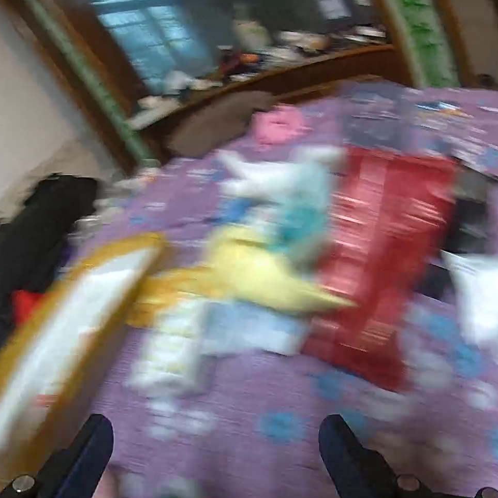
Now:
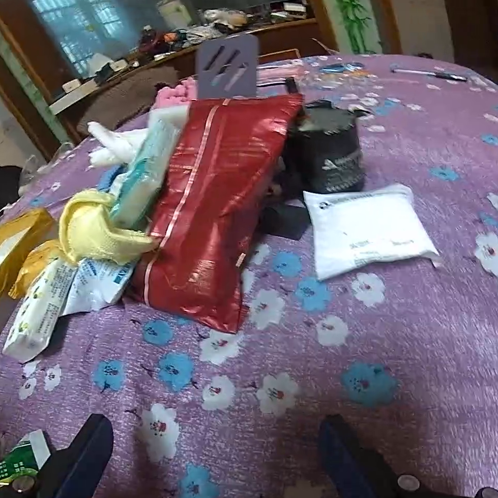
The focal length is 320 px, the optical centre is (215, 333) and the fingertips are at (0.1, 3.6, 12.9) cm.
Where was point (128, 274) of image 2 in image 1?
[294, 324]
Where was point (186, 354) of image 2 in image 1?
[359, 411]
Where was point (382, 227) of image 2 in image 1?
out of view
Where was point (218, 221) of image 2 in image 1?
[389, 281]
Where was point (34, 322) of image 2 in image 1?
[184, 363]
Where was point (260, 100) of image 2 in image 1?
[419, 160]
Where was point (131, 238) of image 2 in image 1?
[314, 293]
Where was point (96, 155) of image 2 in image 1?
[232, 186]
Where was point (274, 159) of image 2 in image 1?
[446, 227]
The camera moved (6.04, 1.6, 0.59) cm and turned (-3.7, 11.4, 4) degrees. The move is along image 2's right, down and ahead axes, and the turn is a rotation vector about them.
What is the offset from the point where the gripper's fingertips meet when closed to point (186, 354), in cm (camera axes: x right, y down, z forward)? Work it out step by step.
Same point in image 1: (359, 411)
Lens distortion: too large to triangulate
Depth ≈ 16.4 cm
Right of the camera = (x − centre x) × depth ÷ focal length = (186 − 215) × 16.4 ÷ 320 = -1.5 cm
Down from the camera = (y − centre y) × depth ÷ focal length = (354 − 333) × 16.4 ÷ 320 = 1.1 cm
From the fingertips = (right, down, depth) − fingertips = (-1.5, 1.1, 16.4) − (0.1, 3.6, 12.9) = (-1.6, -2.5, 3.5) cm
Between the fingers? no
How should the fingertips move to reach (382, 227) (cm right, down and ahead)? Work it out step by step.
Same point in image 1: out of view, so can't triangulate
Depth ≈ 15.3 cm
Right of the camera ≈ 9.2 cm
Down from the camera ≈ -5.9 cm
From the fingertips = (right, down, depth) − fingertips = (9.2, -5.9, 15.3) − (0.1, 3.6, 12.9) = (9.1, -9.5, 2.4) cm
Between the fingers? no
